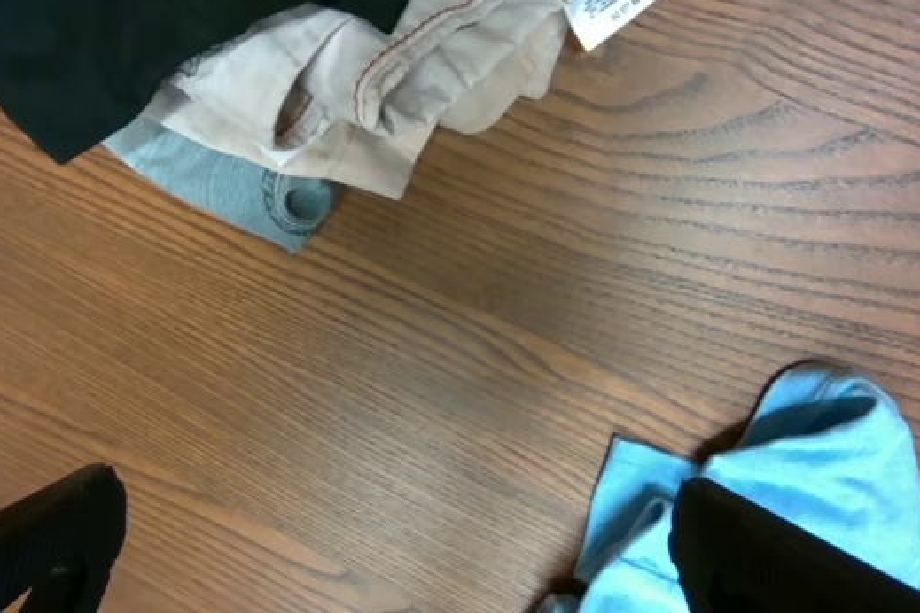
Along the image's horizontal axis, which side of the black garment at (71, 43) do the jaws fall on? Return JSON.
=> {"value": "right"}
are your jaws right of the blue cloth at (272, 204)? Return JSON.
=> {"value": true}
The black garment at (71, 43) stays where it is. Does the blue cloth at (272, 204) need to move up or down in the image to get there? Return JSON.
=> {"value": "up"}
